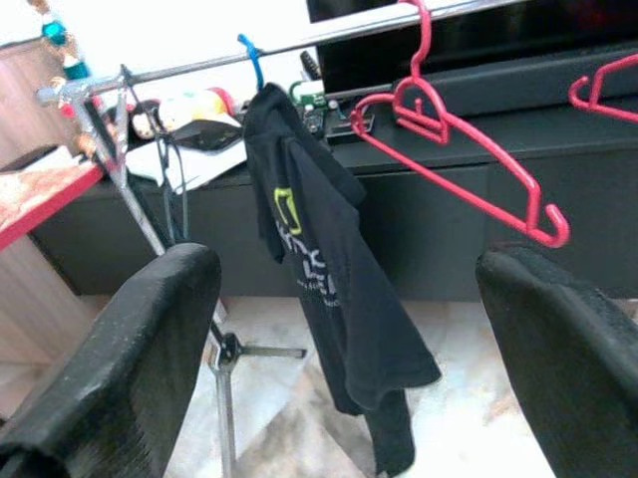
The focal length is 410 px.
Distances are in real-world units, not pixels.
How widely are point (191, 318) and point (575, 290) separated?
73 millimetres

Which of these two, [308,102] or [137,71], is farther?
[308,102]

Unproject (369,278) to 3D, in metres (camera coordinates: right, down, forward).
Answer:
(0.047, 0.041, 0.420)

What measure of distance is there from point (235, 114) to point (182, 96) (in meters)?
0.145

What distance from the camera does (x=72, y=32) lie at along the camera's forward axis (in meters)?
1.115

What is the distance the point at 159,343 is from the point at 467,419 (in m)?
0.960

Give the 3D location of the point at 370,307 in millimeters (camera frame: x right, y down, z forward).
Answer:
(50, 72, 431)

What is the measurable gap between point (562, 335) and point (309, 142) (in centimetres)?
45.9

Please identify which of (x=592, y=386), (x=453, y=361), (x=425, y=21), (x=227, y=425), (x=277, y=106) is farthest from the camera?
(x=453, y=361)

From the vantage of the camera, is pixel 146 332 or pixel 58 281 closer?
pixel 146 332

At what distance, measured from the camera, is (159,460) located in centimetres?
7.2

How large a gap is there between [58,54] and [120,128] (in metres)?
0.813

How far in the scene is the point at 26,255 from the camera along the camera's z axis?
1065mm

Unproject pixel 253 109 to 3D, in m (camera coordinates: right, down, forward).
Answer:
(-0.080, -0.150, 0.468)

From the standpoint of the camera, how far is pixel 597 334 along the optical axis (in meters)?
0.062

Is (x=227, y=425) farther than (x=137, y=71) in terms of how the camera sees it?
Yes

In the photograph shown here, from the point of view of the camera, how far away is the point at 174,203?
79.9 cm

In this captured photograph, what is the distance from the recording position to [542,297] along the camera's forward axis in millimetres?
73

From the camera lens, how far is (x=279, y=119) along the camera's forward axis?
466 mm

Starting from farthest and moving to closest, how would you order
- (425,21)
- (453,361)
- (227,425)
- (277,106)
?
1. (453,361)
2. (227,425)
3. (277,106)
4. (425,21)

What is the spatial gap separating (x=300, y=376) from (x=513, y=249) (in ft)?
3.406

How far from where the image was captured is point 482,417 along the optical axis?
87.7 cm

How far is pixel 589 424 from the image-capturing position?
0.212 ft
